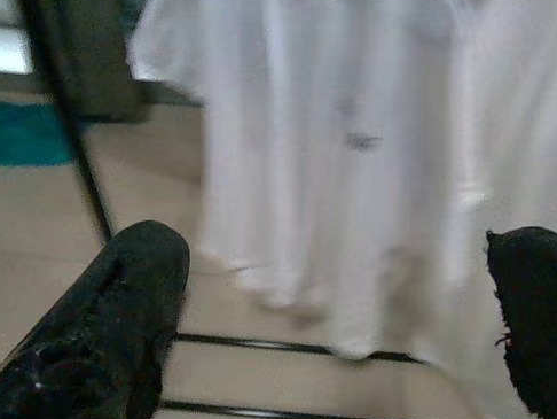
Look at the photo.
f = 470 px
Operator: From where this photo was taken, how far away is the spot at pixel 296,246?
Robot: Roughly 591 millimetres.
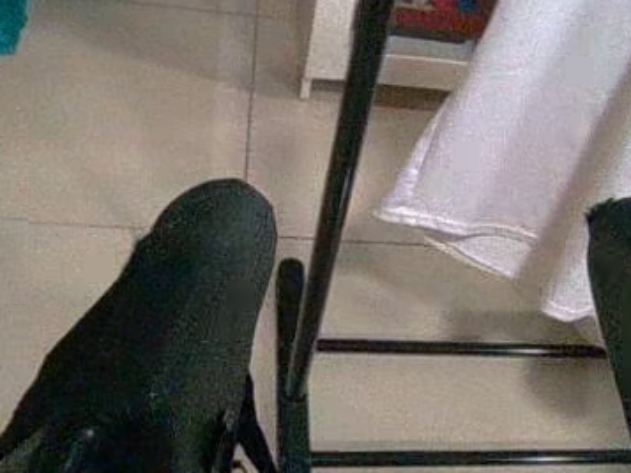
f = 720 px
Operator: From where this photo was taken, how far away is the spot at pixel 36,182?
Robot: Roughly 960 millimetres.
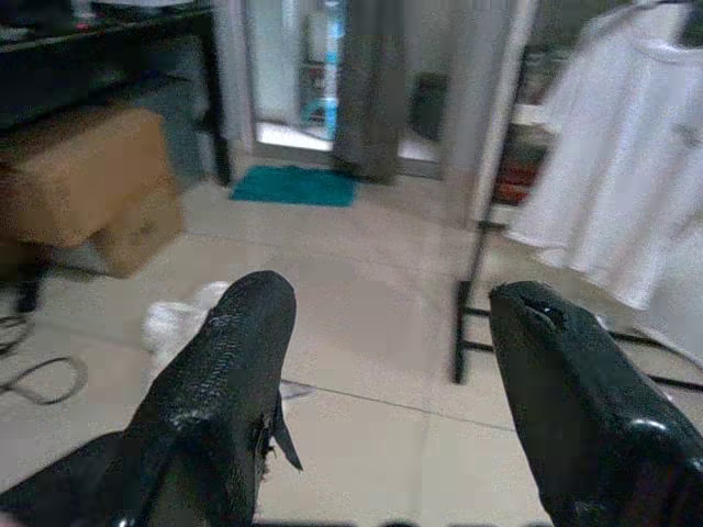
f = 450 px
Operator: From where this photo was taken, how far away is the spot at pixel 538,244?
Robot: Roughly 1011 millimetres.
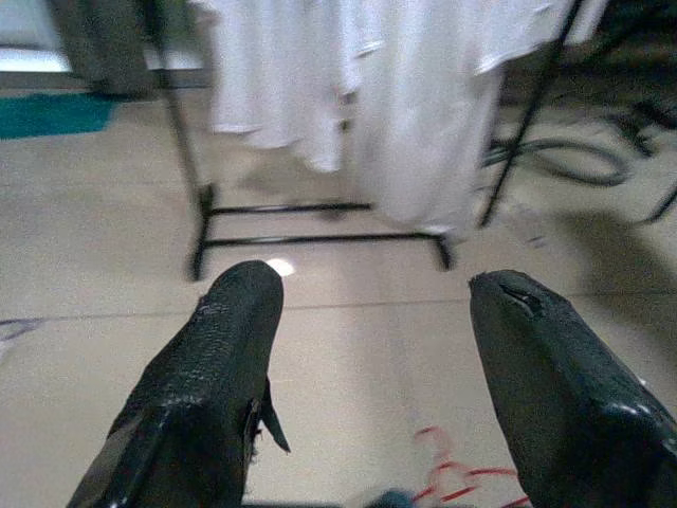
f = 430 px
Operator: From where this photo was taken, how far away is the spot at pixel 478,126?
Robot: Roughly 912 millimetres.
